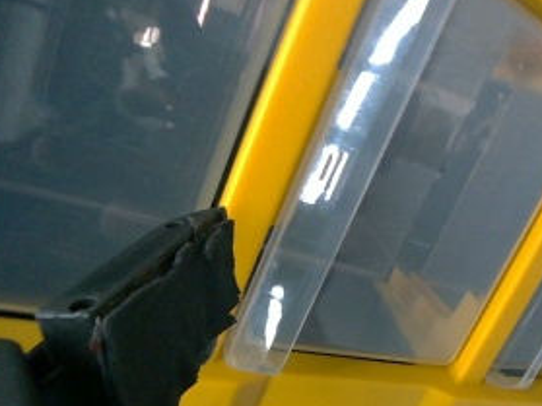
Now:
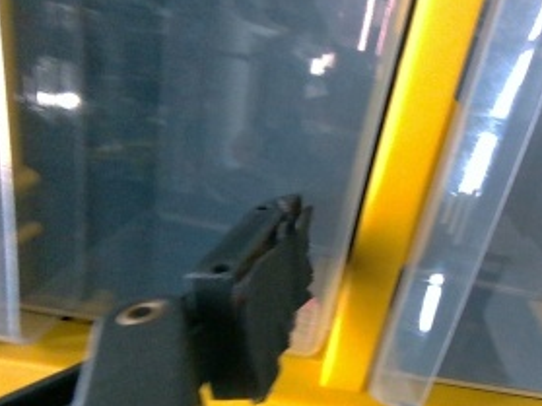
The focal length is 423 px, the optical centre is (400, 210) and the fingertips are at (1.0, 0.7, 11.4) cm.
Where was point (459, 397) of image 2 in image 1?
[315, 362]
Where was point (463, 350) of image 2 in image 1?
[316, 322]
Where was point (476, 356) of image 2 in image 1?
[327, 326]
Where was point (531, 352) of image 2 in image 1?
[375, 322]
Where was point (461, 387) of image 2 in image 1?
[316, 353]
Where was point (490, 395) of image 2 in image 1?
[343, 360]
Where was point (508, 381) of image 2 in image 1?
[355, 346]
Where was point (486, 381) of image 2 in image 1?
[337, 347]
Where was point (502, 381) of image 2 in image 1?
[350, 346]
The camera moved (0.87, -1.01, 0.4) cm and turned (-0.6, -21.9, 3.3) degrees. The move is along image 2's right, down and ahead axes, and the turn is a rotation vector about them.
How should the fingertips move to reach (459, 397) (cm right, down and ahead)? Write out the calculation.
Match in image 1: (315, 362)
Lens distortion: small
With the camera's turn undone = (315, 362) rotated by (0.6, 21.9, -3.3) degrees = (487, 357)
Shift in y = 357 - 397 = -40 px
Pixels from centre = 357 - 210 = 147 px
Depth = (focal length × move down - pixels from centre × move ahead) / shift = (423 × (-1.01) - 147 × 0.4) / (-40) = (-427.23 - 58.8) / (-40) = -486.03 / (-40) = 12.2 cm
Right of the camera = (x - centre x) × depth / focal length = (459 - 400) × 12.2 / 423 = 1.7 cm
Down from the camera = (y - centre y) × depth / focal length = (397 - 210) × 12.2 / 423 = 5.4 cm
From the fingertips = (right, down, depth) - fingertips = (1.7, 5.4, 12.2) - (1.0, 0.7, 11.4) = (0.7, 4.7, 0.8) cm
Between the fingers? no
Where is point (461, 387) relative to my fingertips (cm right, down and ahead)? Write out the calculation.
Match in image 1: (316, 353)
Lens distortion: small
With the camera's turn undone = (316, 353) rotated by (0.6, 21.9, -3.3) degrees = (488, 348)
Shift in y = 348 - 387 = -39 px
Pixels from centre = 348 - 210 = 138 px
Depth = (focal length × move down - pixels from centre × move ahead) / shift = (423 × (-1.01) - 138 × 0.4) / (-39) = (-427.23 - 55.2) / (-39) = -482.43 / (-39) = 12.4 cm
Right of the camera = (x - centre x) × depth / focal length = (461 - 400) × 12.4 / 423 = 1.8 cm
Down from the camera = (y - centre y) × depth / focal length = (387 - 210) × 12.4 / 423 = 5.2 cm
From the fingertips = (right, down, depth) - fingertips = (1.8, 5.2, 12.4) - (1.0, 0.7, 11.4) = (0.8, 4.5, 1.0) cm
Between the fingers? no
